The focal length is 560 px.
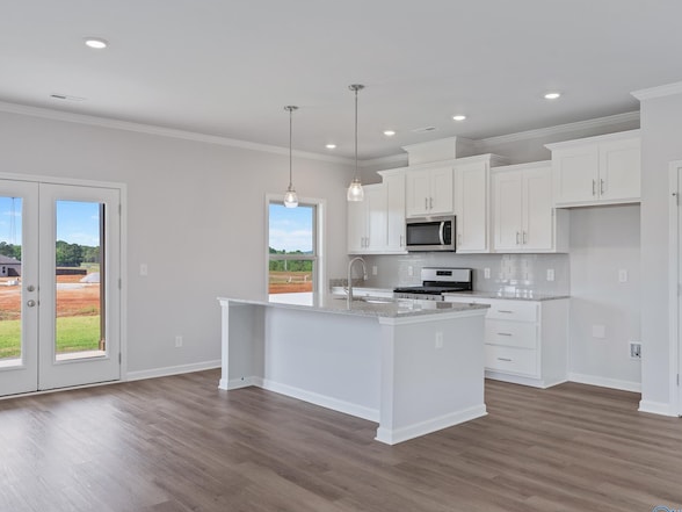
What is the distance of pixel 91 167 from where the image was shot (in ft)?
18.4

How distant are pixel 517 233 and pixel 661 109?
6.04 feet

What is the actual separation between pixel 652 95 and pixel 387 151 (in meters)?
3.41

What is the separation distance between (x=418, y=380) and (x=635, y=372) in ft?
8.52

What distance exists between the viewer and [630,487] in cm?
304

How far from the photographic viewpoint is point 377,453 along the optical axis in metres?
3.61

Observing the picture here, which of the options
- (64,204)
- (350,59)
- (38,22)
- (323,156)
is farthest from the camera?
(323,156)

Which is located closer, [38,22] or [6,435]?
[38,22]

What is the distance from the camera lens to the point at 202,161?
21.1 ft

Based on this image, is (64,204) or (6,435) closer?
(6,435)

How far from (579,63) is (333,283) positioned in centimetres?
451

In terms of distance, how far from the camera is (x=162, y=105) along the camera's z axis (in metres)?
5.14

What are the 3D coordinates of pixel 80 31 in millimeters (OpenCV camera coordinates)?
(-1599, -1376, 3482)

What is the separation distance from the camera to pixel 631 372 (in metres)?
5.32

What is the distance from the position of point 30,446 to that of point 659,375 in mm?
4706

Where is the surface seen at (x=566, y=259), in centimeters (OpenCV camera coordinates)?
(235, 4, 581)

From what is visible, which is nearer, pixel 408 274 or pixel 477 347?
pixel 477 347

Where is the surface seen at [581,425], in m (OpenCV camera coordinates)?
(1.81, 1.27, 4.20)

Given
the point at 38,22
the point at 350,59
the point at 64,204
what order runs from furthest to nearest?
the point at 64,204 → the point at 350,59 → the point at 38,22

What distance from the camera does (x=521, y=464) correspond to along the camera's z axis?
3.40m

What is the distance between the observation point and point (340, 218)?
25.8 ft

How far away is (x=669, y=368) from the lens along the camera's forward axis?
446cm

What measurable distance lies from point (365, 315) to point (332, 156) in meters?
4.16
